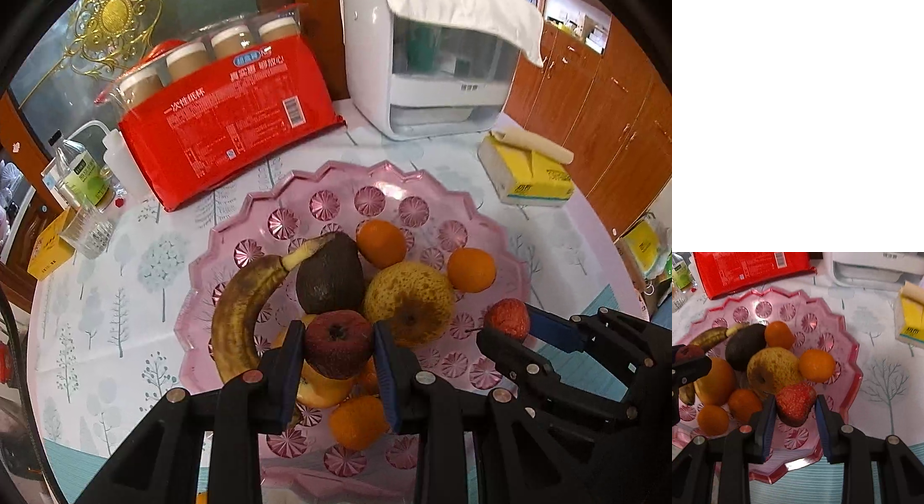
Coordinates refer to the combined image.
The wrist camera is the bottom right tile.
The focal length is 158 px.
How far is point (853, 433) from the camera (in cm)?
7.2
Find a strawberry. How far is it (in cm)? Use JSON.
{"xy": [796, 403], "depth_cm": 10.1}
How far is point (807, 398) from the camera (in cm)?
10.4
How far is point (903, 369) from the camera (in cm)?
21.0
